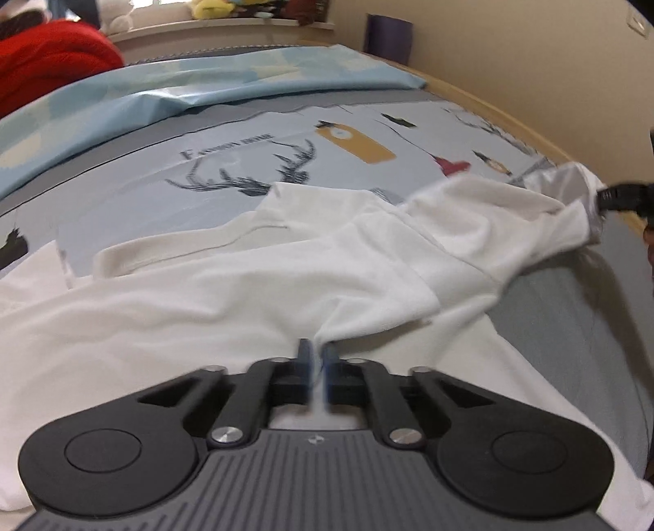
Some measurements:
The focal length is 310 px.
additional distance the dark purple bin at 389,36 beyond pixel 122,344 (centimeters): 83.0
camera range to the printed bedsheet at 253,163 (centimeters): 30.9
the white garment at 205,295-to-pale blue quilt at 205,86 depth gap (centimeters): 29.6
